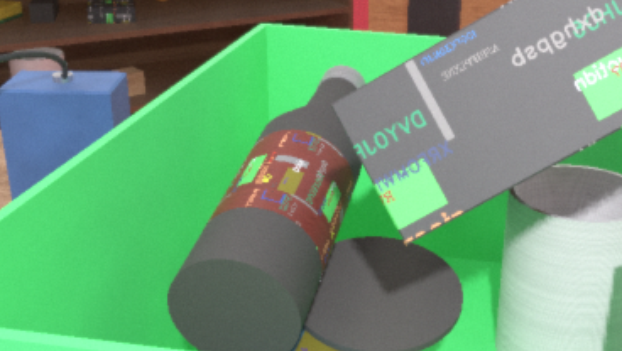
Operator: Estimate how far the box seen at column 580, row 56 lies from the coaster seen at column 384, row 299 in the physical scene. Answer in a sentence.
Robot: The actual distance between the coaster seen at column 384, row 299 and the box seen at column 580, row 56 is close to 193 millimeters.
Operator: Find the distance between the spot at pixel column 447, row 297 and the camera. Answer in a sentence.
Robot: The image puts the spot at pixel column 447, row 297 at a depth of 451 millimeters.
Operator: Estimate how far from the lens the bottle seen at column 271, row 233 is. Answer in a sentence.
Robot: In this image, the depth of the bottle seen at column 271, row 233 is roughly 400 millimeters.
